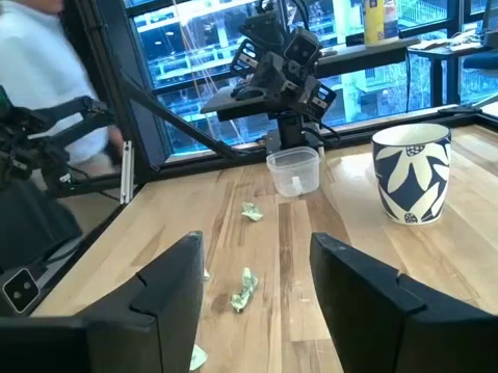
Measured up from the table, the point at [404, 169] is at 0.074 m.
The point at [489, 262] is 0.000 m above the table.
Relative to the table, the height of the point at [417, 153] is 0.092 m.
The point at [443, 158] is 0.080 m above the table.
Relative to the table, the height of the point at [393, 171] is 0.070 m.
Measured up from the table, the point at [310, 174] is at 0.031 m.
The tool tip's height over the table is 0.181 m.
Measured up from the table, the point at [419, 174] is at 0.068 m.
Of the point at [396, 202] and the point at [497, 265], the point at [396, 202] is higher.
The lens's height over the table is 0.241 m.
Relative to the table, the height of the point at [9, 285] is 0.046 m.
